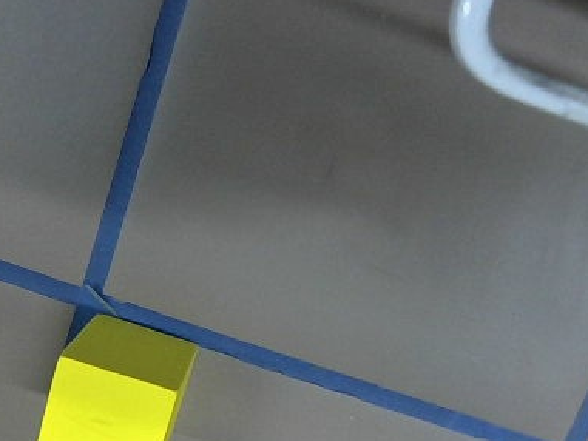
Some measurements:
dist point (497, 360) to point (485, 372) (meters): 0.008
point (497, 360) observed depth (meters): 0.325
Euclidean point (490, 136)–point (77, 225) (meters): 0.186
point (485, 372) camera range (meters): 0.327
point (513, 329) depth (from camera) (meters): 0.322
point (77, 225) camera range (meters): 0.323
